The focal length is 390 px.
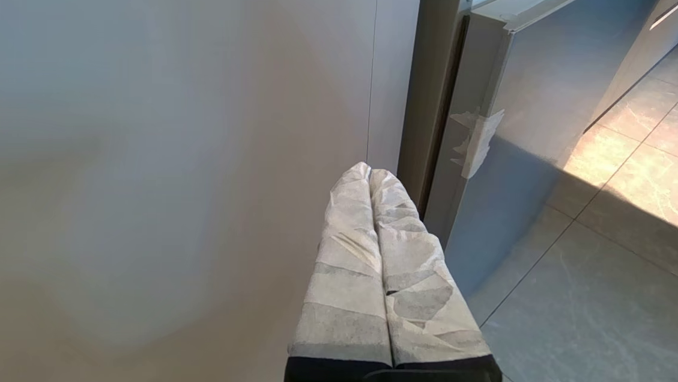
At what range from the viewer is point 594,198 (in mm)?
1296

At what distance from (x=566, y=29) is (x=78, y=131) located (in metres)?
0.508

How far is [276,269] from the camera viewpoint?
1.496 ft

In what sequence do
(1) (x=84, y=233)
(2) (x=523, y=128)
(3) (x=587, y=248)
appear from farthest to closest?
1. (3) (x=587, y=248)
2. (2) (x=523, y=128)
3. (1) (x=84, y=233)

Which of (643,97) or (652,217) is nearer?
(652,217)

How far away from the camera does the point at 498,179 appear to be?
60.9 cm

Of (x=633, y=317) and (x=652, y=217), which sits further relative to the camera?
(x=652, y=217)

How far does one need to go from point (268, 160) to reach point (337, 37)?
12.0 cm

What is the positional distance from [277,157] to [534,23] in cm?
28.7

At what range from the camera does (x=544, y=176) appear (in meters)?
0.864

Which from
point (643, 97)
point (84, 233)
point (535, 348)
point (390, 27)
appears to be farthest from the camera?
point (643, 97)

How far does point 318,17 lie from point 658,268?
127.3cm

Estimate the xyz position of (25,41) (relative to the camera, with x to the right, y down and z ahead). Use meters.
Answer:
(-0.151, -0.072, 0.189)

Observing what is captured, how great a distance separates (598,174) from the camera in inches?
54.12

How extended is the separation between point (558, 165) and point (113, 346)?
36.60 inches

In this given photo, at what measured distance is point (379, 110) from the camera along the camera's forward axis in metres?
0.439

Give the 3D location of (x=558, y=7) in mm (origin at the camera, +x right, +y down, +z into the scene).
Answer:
(229, -192, 419)

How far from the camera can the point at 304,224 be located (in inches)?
17.71

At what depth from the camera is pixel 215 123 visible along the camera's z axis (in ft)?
0.954

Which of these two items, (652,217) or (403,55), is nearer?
(403,55)

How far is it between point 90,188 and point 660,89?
222.5 centimetres

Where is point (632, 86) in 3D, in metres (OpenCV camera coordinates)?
(1.298, -0.461, 1.763)

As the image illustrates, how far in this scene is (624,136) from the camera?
1.522 meters
